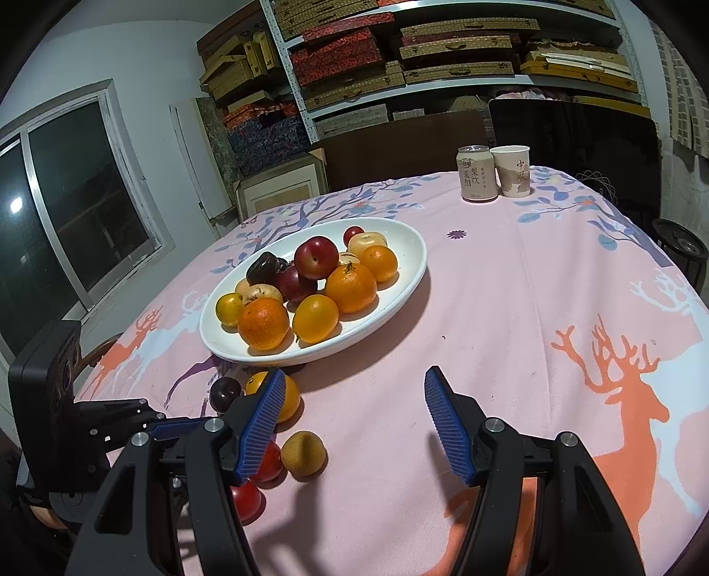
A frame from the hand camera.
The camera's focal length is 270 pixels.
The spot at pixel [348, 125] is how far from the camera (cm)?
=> 121.7
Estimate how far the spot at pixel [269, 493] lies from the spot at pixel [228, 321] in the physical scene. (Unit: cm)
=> 18.2
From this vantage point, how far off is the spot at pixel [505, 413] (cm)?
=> 13.4
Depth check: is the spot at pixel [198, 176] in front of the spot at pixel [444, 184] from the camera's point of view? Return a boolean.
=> false
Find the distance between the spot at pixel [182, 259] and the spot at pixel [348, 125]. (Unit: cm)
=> 117.0
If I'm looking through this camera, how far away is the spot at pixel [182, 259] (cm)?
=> 130.3
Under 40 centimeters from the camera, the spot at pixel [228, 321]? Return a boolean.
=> true
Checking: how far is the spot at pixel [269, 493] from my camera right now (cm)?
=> 13.6
